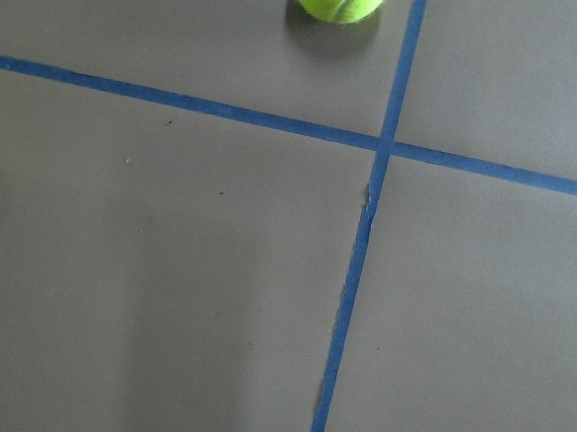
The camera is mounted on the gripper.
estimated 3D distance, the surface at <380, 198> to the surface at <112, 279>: 21.0 cm
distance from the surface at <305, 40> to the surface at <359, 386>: 25.8 cm
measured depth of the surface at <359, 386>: 34.1 cm
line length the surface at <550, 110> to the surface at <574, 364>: 18.6 cm
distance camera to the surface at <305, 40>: 33.3 cm
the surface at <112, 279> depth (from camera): 34.4 cm
